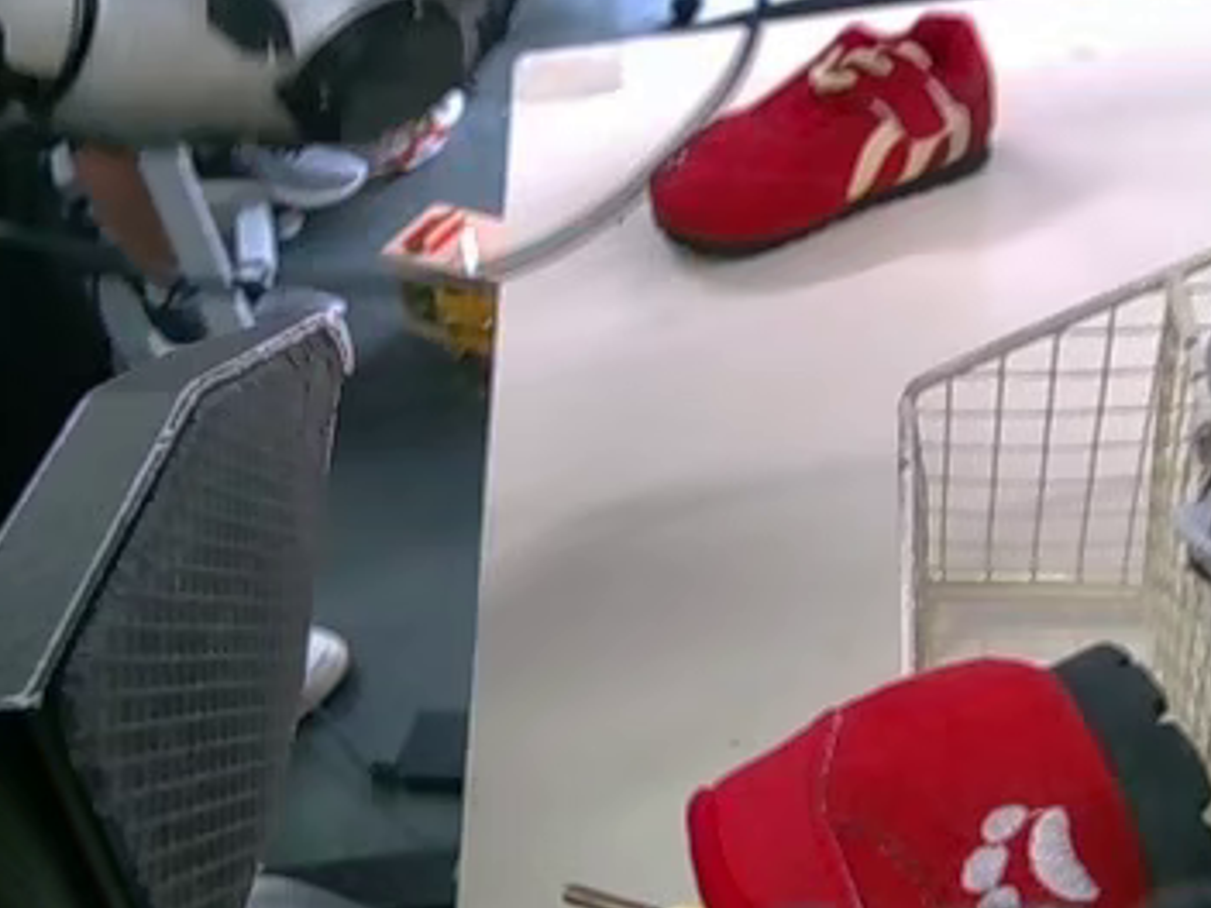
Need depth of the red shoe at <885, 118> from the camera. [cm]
approximately 55.8 centimeters
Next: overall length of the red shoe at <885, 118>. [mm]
approximately 152 millimeters
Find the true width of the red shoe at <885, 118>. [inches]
approximately 2.5 inches
